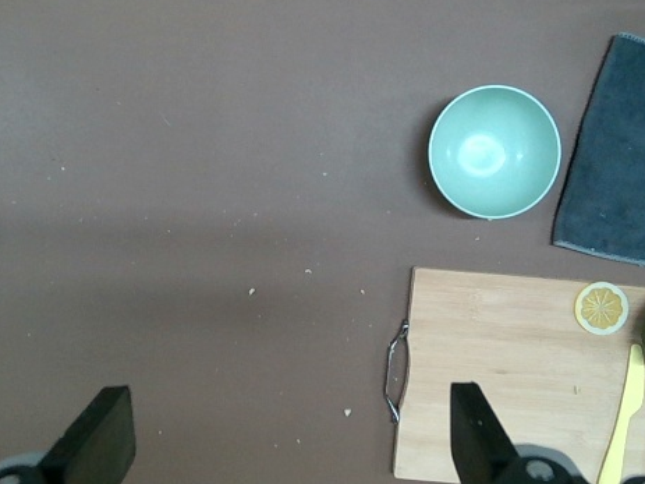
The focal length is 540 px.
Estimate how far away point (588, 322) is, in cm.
57.8
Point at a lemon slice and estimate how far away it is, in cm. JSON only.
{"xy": [602, 304], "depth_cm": 57.7}
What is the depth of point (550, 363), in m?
0.581
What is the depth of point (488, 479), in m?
0.113
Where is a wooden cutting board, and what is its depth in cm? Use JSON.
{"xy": [507, 334], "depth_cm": 58.0}
